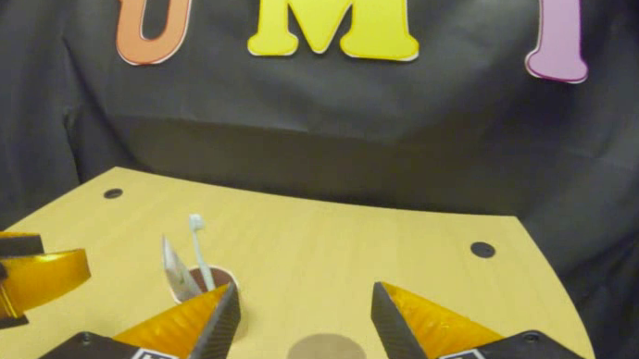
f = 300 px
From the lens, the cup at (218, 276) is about 13.1 inches away.
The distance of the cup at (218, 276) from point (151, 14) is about 29.1 inches.
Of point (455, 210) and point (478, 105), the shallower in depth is point (478, 105).
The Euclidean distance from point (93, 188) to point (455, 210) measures 35.6 inches.
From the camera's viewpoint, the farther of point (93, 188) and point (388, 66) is point (93, 188).
